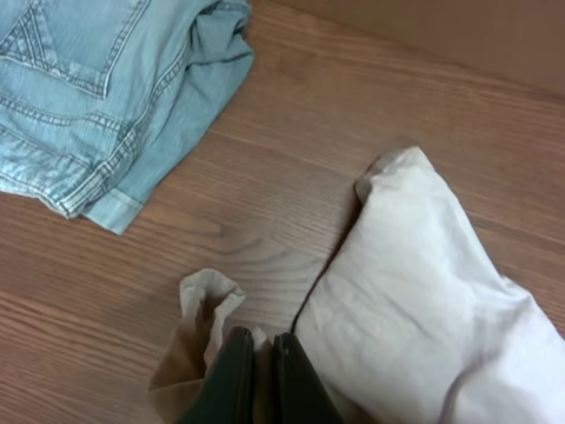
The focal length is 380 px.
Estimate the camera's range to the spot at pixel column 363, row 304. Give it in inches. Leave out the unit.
14.9
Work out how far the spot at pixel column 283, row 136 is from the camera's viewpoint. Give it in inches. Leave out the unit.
15.5
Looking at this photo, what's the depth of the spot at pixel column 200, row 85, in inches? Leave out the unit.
14.7
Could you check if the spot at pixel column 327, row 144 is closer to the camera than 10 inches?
No
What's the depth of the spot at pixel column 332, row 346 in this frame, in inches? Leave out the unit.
14.5
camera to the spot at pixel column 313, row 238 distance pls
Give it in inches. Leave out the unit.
14.7
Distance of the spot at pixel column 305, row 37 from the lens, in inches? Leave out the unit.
16.5
